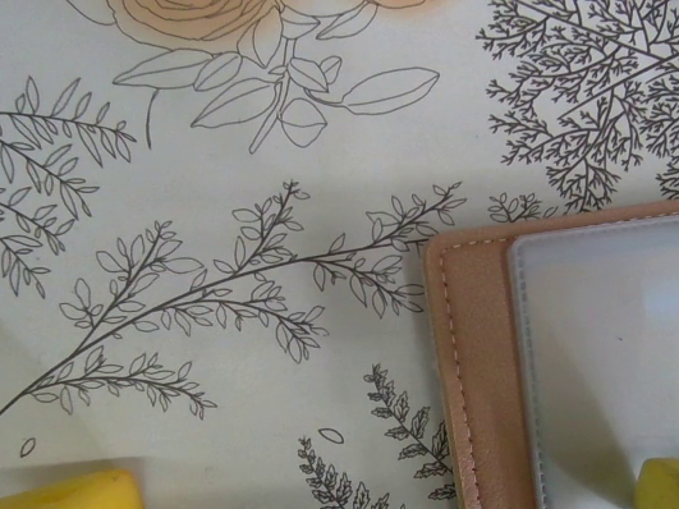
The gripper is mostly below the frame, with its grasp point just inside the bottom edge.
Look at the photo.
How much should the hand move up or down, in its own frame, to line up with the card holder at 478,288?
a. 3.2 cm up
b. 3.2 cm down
a. 3.2 cm up

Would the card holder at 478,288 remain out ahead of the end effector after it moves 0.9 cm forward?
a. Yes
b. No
a. Yes

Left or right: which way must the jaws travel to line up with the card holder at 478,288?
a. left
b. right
b. right

